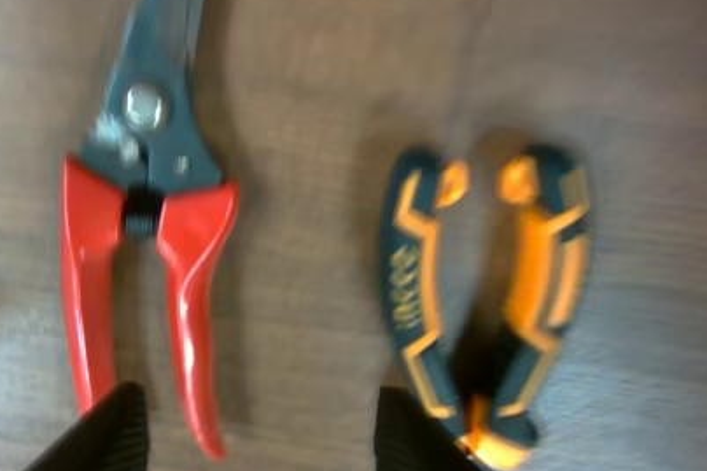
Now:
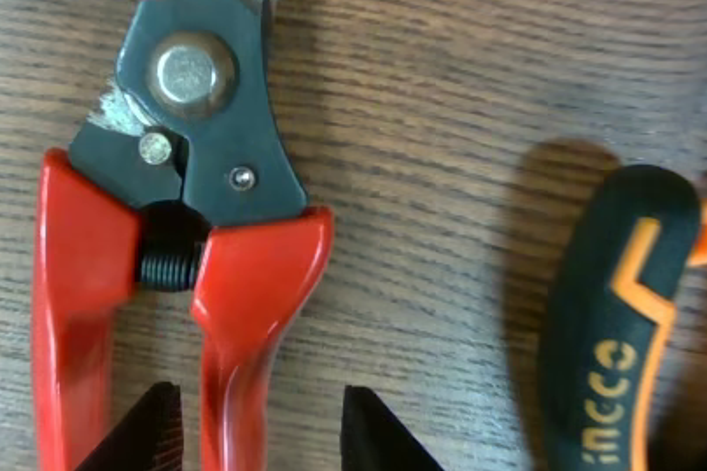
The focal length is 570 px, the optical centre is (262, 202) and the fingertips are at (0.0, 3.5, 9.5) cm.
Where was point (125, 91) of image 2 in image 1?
[109, 117]
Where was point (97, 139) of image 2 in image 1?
[94, 146]
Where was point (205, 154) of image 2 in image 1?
[159, 152]
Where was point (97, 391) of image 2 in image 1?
[103, 307]
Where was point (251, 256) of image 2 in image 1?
[190, 210]
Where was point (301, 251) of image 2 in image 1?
[221, 205]
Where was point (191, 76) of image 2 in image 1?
[146, 106]
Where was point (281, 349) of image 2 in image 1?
[219, 273]
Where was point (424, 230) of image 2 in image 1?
[301, 197]
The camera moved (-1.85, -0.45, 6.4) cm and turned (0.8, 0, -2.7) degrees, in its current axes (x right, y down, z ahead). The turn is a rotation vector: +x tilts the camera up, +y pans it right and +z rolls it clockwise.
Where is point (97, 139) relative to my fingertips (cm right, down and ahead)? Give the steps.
Match in image 1: (94, 146)
Lens distortion: small
With the camera's turn undone = (94, 146) rotated by (-0.8, 0, 2.7) degrees = (97, 146)
Parallax in y = 146 - 139 = 7 px, too small to triangulate
Depth by eye: about 9.1 cm
Right of the camera = (x - centre x) * depth / focal length = (97 - 262) * 9.1 / 570 = -2.6 cm
Down from the camera = (y - centre y) * depth / focal length = (139 - 202) * 9.1 / 570 = -1.0 cm
Offset = (right, down, depth) - fingertips = (-2.6, -1.0, 9.1) - (0.0, 3.5, 9.5) = (-2.6, -4.5, -0.4) cm
Between the fingers? no
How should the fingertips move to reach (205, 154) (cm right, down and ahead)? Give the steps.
Match in image 1: (159, 152)
Lens distortion: small
With the camera's turn undone = (159, 152) rotated by (-0.8, 0, 2.7) degrees = (161, 155)
Parallax in x = 161 - 205 = -44 px
Pixels from centre = 161 - 262 = -101 px
Depth = (focal length * move right - pixels from centre * move ahead) / parallax = (570 * (-1.85) - (-101) * 6.4) / (-44) = (-1054.5 - (-646.4)) / (-44) = -408.1 / (-44) = 9.3 cm
Right of the camera = (x - centre x) * depth / focal length = (205 - 262) * 9.3 / 570 = -0.9 cm
Down from the camera = (y - centre y) * depth / focal length = (154 - 202) * 9.3 / 570 = -0.8 cm
Offset = (right, down, depth) - fingertips = (-0.9, -0.8, 9.3) - (0.0, 3.5, 9.5) = (-0.9, -4.3, -0.2) cm
Between the fingers? no
